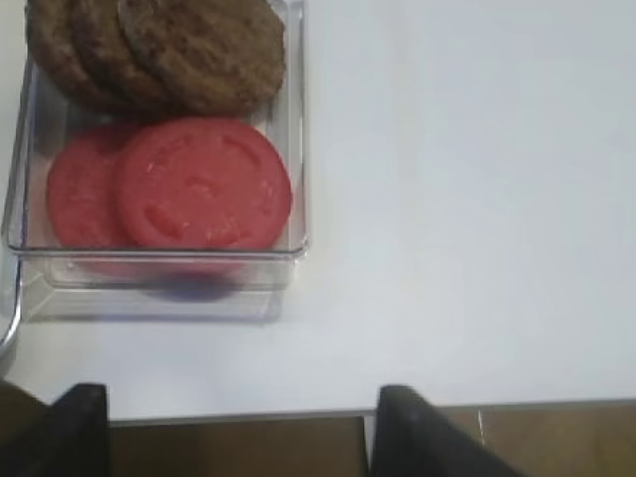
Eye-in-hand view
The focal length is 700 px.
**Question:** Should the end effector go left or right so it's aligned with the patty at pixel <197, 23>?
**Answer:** left

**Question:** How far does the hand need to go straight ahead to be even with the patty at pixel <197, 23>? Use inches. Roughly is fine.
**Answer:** 11

